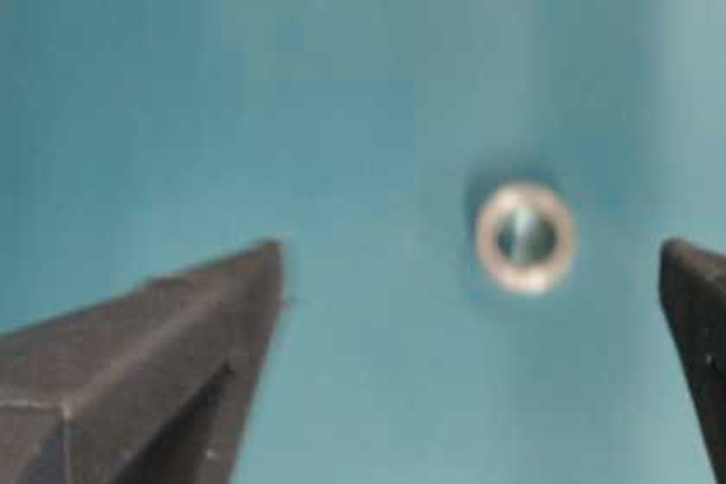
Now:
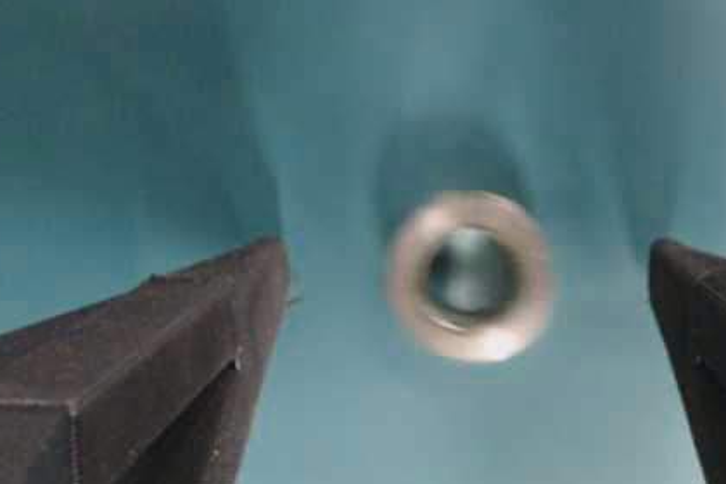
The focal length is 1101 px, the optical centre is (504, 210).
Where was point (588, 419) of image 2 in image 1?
[603, 342]
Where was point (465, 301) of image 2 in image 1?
[529, 258]
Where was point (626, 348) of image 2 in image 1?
[628, 296]
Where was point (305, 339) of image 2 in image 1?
[426, 283]
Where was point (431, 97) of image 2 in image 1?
[511, 135]
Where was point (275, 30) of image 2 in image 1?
[418, 92]
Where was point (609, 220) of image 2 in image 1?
[618, 214]
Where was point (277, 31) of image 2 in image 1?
[419, 93]
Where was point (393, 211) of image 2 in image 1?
[485, 203]
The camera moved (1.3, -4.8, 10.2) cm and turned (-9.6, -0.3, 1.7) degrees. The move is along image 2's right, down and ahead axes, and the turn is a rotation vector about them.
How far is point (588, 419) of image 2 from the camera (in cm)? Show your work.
In image 1: (603, 342)
Lens distortion: small
Corrected for the turn = (603, 342) rotated by (9.6, 0.3, -1.7) degrees = (609, 154)
Shift in y = 154 - 419 = -265 px
Pixels from centre = 154 - 210 = -56 px
Depth = (focal length * move down - pixels from centre * move ahead) / shift = (1101 * (-4.8) - (-56) * 10.2) / (-265) = (-5284.8 - (-571.2)) / (-265) = -4713.6 / (-265) = 17.8 cm
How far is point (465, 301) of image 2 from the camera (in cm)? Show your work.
In image 1: (529, 258)
Lens distortion: small
Corrected for the turn = (529, 258) rotated by (9.6, 0.3, -1.7) degrees = (534, 72)
Shift in y = 72 - 301 = -229 px
Pixels from centre = 72 - 210 = -138 px
Depth = (focal length * move down - pixels from centre * move ahead) / shift = (1101 * (-4.8) - (-138) * 10.2) / (-229) = (-5284.8 - (-1407.6)) / (-229) = -3877.2 / (-229) = 16.9 cm
